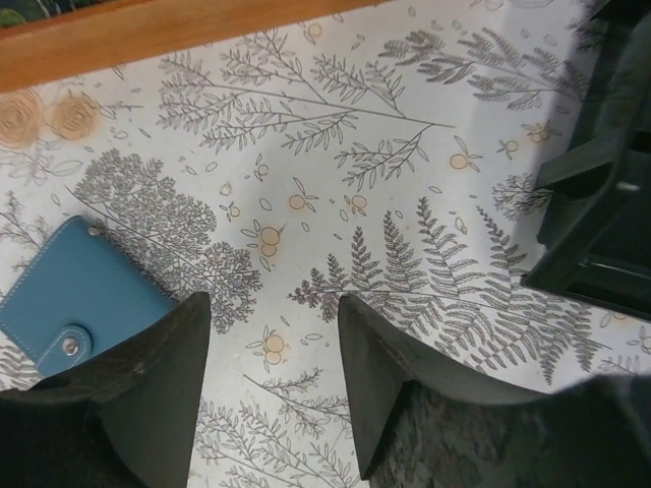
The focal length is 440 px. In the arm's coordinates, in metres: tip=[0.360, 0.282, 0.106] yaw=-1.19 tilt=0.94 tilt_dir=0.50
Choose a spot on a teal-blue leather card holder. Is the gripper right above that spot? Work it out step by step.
Teal-blue leather card holder: pixel (81, 302)
Where the gripper would land: (304, 290)
Gap right in the picture ≈ -0.122 m
Gap up in the picture ≈ -0.006 m
Picture right, in the arm's axes = (cos(yaw), sin(yaw)) = (cos(-1.19), sin(-1.19)) = (0.372, -0.928)
Picture up, in the arm's axes = (-sin(yaw), cos(yaw)) = (0.928, 0.372)
Move = gap right × picture right + gap up × picture up = -0.122 × (0.372, -0.928) + (-0.006) × (0.928, 0.372) = (-0.051, 0.111) m
New position = tip + move = (0.360, 0.282) + (-0.051, 0.111) = (0.309, 0.393) m
Length of the move = √((-0.051)² + 0.111²) = 0.122 m
Lined up (within 0.02 m)? 0.122 ≥ 0.02, so no
